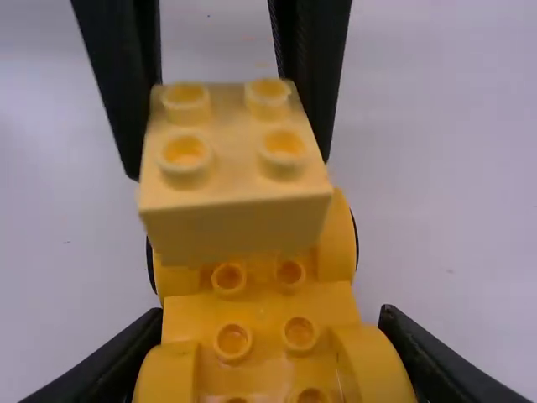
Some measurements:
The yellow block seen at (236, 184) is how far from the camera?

Approximately 5.7 cm

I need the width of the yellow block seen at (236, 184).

Approximately 3.2 cm

